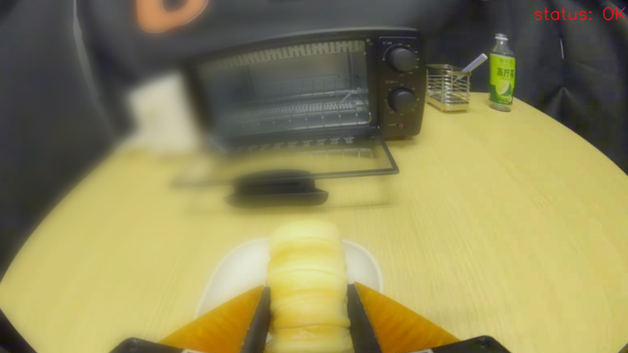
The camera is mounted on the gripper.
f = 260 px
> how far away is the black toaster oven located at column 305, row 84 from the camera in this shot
534 millimeters
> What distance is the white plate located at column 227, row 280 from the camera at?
202 millimeters
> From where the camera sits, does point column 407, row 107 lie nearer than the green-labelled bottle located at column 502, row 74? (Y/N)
Y
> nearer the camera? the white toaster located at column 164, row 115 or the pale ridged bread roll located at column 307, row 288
the pale ridged bread roll
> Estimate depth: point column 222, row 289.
192 millimeters
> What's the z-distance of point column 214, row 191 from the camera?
337 millimeters
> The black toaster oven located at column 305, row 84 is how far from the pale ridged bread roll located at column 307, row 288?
501 millimeters
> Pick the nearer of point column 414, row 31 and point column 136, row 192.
point column 414, row 31
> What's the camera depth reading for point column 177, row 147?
432 millimeters
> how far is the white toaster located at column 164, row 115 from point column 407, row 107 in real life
386 millimeters
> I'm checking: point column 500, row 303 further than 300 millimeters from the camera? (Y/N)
N
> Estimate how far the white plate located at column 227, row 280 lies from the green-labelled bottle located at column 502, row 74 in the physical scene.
640 millimeters
